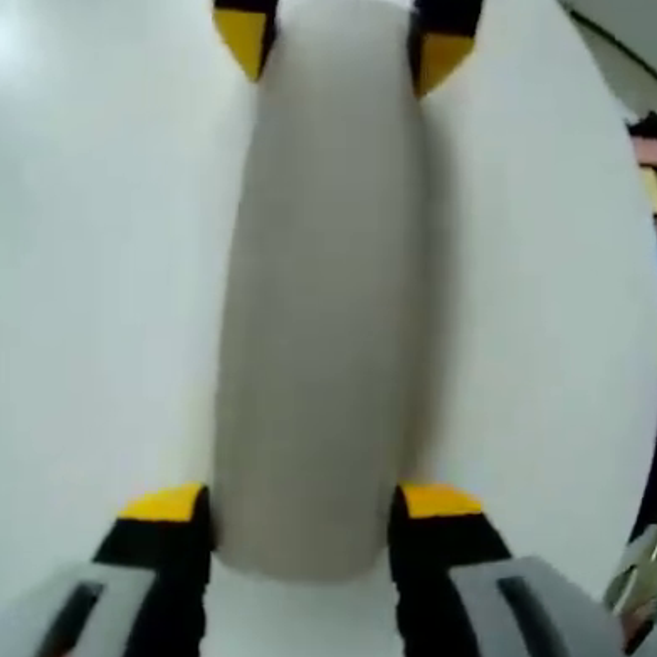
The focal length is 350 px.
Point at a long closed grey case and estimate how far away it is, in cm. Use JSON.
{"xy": [325, 284], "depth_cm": 9.0}
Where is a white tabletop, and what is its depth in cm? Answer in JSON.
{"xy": [42, 318], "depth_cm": 12.3}
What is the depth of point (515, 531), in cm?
11.8
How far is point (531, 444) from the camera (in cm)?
12.0
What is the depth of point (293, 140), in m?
0.094
